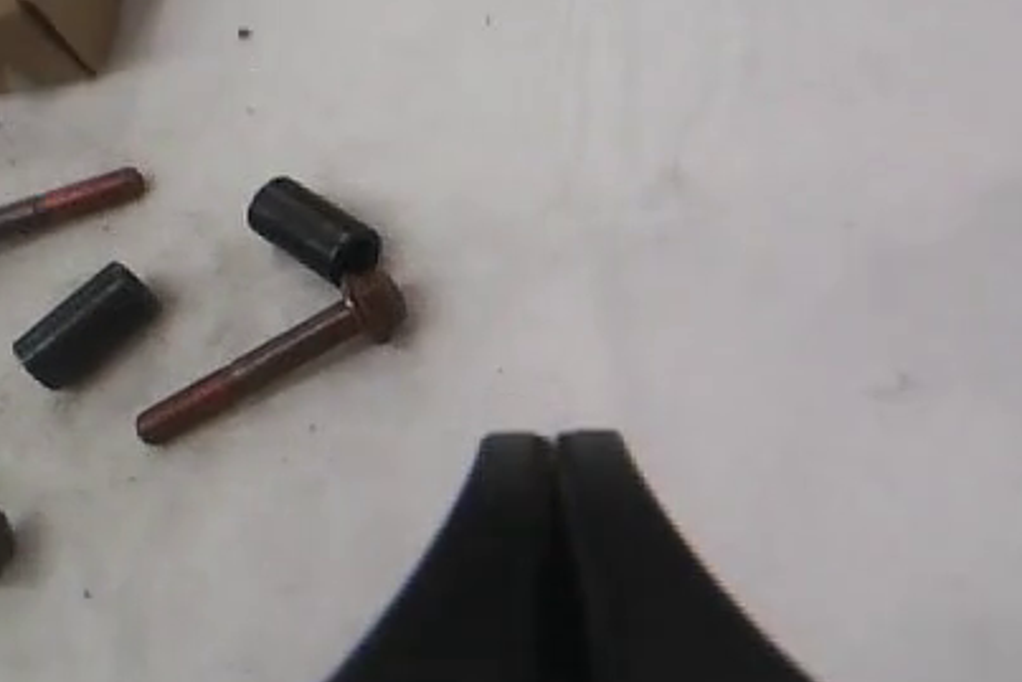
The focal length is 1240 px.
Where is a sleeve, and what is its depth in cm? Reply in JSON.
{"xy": [313, 226], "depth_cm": 32.4}
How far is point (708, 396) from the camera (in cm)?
28.6
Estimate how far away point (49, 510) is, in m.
0.321
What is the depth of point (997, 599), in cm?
24.8
